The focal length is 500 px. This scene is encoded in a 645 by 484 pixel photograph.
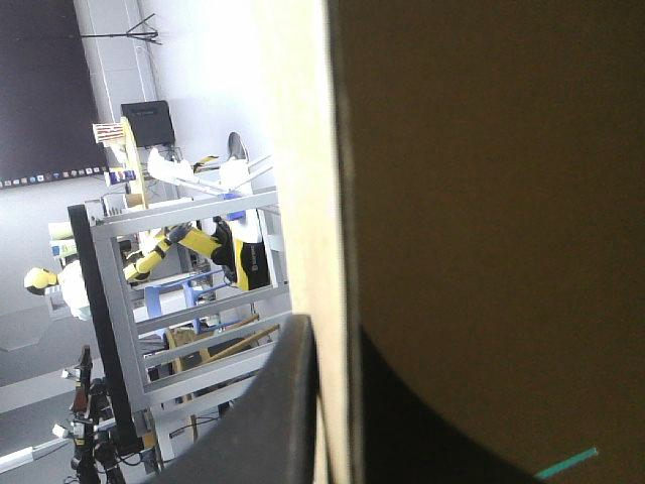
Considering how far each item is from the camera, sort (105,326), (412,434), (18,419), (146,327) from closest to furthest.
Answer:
(412,434), (105,326), (146,327), (18,419)

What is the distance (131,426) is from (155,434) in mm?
86

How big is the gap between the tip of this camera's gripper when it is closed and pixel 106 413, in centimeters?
194.9

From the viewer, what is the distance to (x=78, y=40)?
4447 mm

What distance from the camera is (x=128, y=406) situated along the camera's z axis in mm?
1641

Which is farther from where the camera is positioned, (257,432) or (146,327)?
(146,327)

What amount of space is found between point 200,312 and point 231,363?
0.59m

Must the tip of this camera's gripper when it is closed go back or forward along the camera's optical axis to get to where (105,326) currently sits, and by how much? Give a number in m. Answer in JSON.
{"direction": "forward", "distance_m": 1.494}

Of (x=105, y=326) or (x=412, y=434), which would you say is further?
(x=105, y=326)

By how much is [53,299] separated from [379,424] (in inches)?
128.07

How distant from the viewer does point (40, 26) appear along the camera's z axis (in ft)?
14.11

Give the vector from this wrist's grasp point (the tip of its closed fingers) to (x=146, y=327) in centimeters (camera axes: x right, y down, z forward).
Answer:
(-74.8, 44.7, 205.6)

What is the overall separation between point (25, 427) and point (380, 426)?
4.65 metres

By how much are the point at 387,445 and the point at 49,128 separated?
4.91 metres

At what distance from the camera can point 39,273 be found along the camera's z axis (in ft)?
9.52

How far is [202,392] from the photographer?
5.879ft

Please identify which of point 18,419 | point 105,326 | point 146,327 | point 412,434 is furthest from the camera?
point 18,419

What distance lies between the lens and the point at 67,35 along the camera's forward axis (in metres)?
4.40

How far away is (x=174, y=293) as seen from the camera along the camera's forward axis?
404.2cm

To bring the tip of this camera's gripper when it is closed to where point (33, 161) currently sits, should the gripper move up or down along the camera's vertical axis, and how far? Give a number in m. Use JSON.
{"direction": "up", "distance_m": 0.500}

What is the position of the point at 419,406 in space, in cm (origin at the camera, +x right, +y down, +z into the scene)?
(1.5, 2.9, 7.6)

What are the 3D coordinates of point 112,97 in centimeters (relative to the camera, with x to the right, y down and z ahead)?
(-188.7, -110.0, 459.9)

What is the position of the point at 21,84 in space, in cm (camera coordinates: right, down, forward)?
(-248.2, -111.5, 421.4)

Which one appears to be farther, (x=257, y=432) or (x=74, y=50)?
(x=74, y=50)

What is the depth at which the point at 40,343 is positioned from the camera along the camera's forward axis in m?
4.16

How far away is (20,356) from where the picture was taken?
4091 mm

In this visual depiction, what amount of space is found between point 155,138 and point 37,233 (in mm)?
1274
